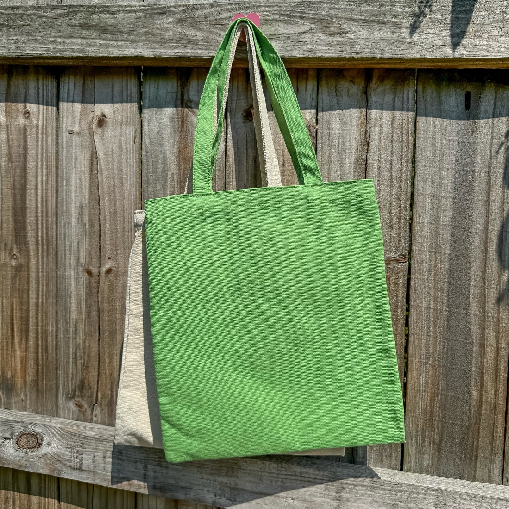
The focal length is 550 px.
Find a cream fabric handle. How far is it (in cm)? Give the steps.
Pixel: (258, 109)
Opposite edges: (239, 24), (274, 186)
Apparent span = sqrt((274 - 239)^2 + (186 - 24)^2) = 166 px
Physical span: about 26.5 cm
Depth = focal length * physical span / apparent span = 550 * 26.5 / 166 = 87.8 cm
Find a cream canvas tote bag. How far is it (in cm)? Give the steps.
Pixel: (139, 311)
Opposite edges: (123, 442), (249, 27)
Apparent span = sqrt((249 - 123)^2 + (442 - 27)^2) = 434 px
Physical span: about 70.8 cm
Depth = focal length * physical span / apparent span = 550 * 70.8 / 434 = 89.7 cm
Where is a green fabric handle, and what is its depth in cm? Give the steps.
Pixel: (279, 106)
Opposite edges: (235, 20), (299, 182)
Apparent span = sqrt((299 - 235)^2 + (182 - 20)^2) = 174 px
Physical span: about 27.7 cm
Depth = focal length * physical span / apparent span = 550 * 27.7 / 174 = 87.6 cm
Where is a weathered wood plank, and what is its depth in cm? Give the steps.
Pixel: (393, 200)
Opposite edges: (393, 72), (393, 466)
Apparent span = 466 - 72 = 394 px
Physical span: about 66.7 cm
Depth = focal length * physical span / apparent span = 550 * 66.7 / 394 = 93.1 cm
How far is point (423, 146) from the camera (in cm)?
92.1
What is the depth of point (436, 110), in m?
0.917
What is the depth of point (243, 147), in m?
0.952
